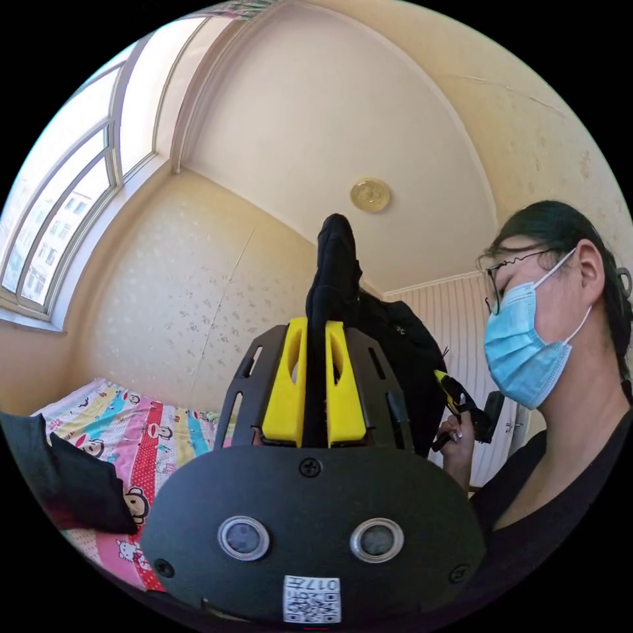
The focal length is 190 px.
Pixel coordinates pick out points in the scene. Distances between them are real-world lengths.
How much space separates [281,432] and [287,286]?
2237 millimetres

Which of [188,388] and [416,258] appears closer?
[188,388]

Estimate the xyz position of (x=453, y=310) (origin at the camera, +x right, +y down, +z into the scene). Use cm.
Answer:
(188.2, -18.2, 224.8)

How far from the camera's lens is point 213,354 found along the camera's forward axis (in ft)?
5.540

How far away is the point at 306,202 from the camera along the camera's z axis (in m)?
1.882

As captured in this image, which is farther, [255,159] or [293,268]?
[293,268]

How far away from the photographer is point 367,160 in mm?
1268

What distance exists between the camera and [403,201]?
154.2 centimetres

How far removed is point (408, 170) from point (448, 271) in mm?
1495

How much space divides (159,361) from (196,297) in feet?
2.395

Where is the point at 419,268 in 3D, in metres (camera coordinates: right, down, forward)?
(1.372, -0.755, 2.322)

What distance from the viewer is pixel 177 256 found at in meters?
1.502

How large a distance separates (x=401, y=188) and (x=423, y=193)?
0.739ft

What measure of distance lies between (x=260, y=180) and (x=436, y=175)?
1818mm

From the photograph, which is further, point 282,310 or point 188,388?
point 282,310

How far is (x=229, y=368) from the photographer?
177.2 cm

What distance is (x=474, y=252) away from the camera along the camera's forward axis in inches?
67.12

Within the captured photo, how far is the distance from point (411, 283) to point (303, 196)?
78.62 inches

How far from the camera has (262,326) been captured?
1.999 meters

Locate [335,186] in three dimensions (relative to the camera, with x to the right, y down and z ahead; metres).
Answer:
(0.148, -1.398, 1.609)

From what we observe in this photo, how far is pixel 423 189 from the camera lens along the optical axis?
134.1 cm
